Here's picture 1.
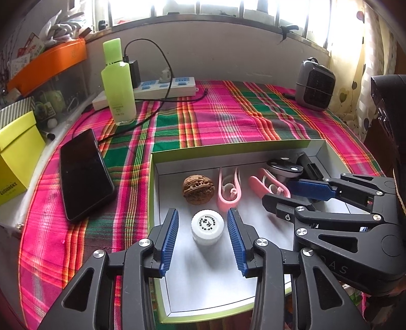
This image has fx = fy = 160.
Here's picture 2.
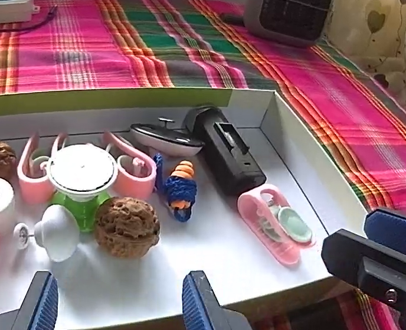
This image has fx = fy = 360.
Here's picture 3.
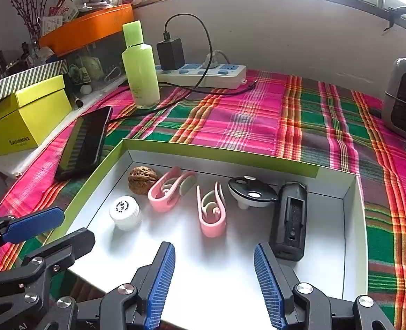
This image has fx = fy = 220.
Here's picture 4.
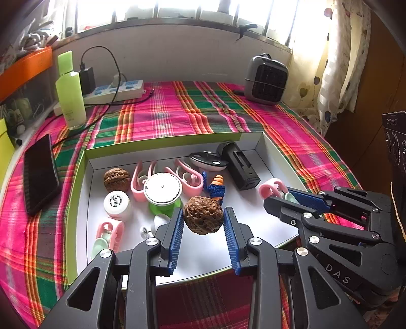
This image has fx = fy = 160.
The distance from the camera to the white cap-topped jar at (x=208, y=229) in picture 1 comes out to 117mm.
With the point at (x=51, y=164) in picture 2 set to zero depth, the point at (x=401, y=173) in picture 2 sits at 154mm.
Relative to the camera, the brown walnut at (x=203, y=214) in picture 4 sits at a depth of 106mm.
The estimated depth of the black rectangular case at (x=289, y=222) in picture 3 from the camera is 146mm.
